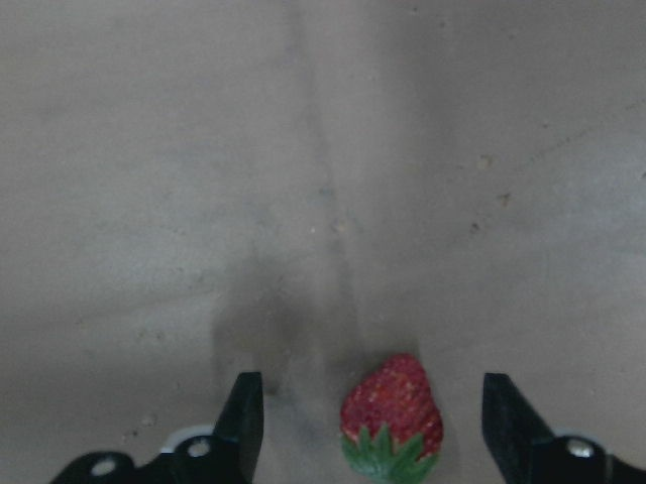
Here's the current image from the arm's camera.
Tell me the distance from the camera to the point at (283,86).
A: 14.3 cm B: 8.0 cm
A
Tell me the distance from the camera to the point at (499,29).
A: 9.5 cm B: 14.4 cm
B
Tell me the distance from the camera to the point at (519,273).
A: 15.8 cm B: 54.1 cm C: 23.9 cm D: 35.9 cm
A
